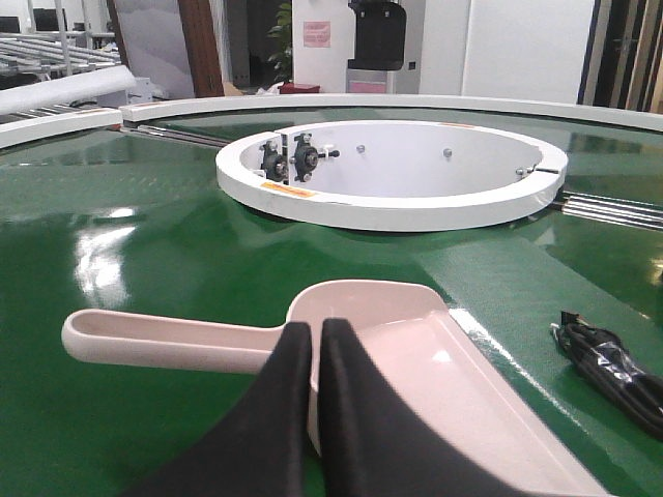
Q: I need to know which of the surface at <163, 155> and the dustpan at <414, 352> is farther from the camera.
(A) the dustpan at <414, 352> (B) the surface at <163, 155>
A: (B)
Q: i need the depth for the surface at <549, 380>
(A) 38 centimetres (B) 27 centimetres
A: (A)
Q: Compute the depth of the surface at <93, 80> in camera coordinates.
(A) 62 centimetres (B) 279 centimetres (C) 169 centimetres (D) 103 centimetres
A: (C)
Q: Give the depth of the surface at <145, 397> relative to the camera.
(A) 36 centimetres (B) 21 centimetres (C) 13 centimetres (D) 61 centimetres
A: (A)
